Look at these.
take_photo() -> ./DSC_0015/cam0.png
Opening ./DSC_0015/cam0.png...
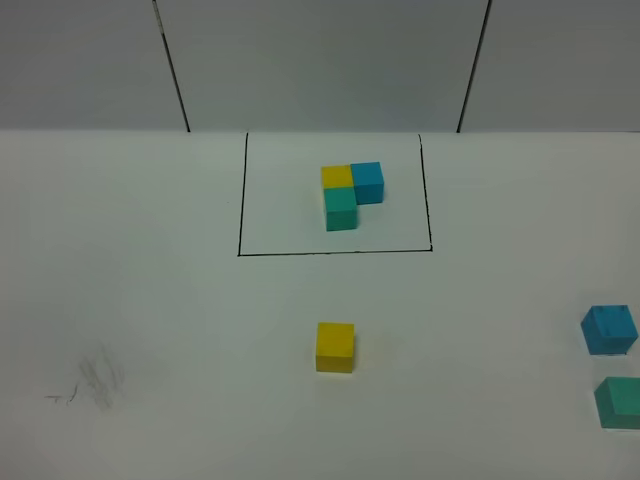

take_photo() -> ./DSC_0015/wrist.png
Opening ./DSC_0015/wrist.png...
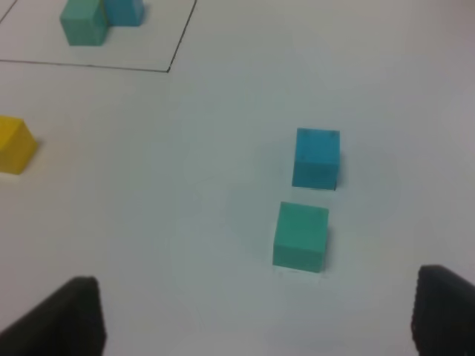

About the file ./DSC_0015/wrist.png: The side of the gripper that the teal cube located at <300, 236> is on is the right.
